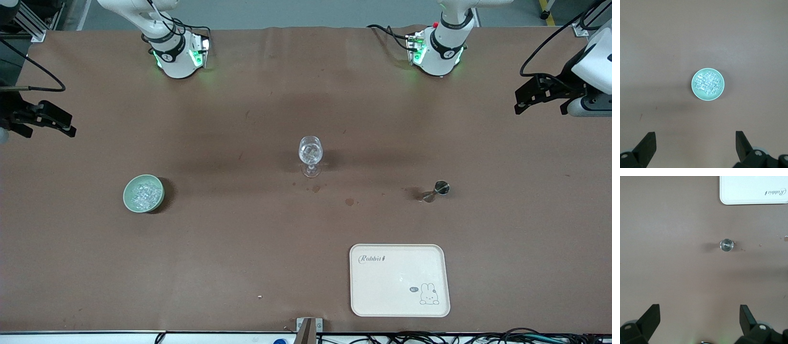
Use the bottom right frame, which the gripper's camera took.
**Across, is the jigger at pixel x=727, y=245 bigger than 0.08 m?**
No.

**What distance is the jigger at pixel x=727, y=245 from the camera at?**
Approximately 59.5 cm.

